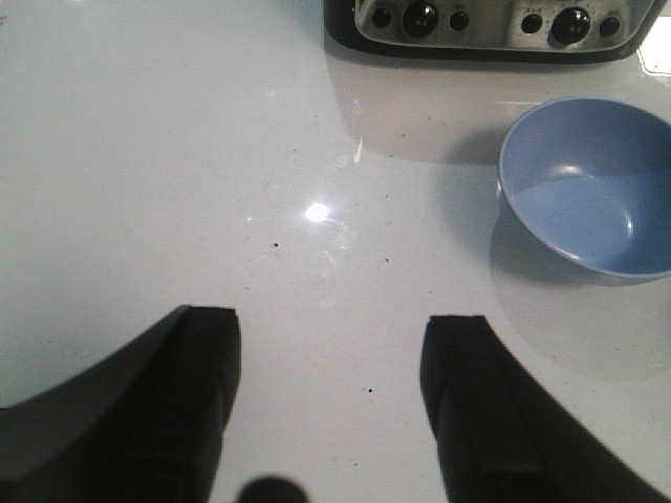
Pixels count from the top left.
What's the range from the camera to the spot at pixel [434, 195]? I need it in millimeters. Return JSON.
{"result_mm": 383}

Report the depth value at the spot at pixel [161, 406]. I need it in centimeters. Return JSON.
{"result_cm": 8.5}

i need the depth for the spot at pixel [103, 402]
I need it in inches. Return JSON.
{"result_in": 3.0}

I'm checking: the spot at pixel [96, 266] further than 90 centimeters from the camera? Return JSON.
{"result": false}

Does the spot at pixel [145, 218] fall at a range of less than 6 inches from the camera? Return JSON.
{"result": false}

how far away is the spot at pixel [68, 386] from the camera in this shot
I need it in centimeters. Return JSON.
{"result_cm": 8.0}

